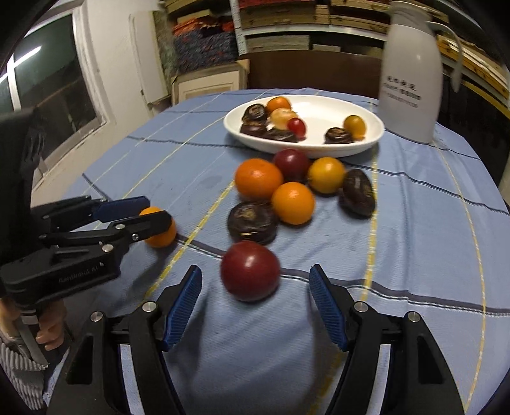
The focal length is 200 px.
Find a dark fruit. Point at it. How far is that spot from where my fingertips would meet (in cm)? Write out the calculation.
Where the fingertips would meet: pixel (257, 271), depth ≈ 12.9 cm
Dark fruit: pixel (250, 268), depth ≈ 11.3 cm
Ahead = object depth - fingertip depth = 11.3 - 12.9 = -1.6 cm
Right of the fingertips ≈ -0.4 cm
Down from the fingertips ≈ -0.7 cm
Distance = sqrt(ahead^2 + right^2 + down^2) = sqrt((-1.6)^2 + (-0.4)^2 + (-0.7)^2) = 1.8 cm
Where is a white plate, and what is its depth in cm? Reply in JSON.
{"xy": [321, 114], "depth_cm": 33.2}
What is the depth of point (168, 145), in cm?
33.5
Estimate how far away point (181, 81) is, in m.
1.14
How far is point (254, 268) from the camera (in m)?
0.11
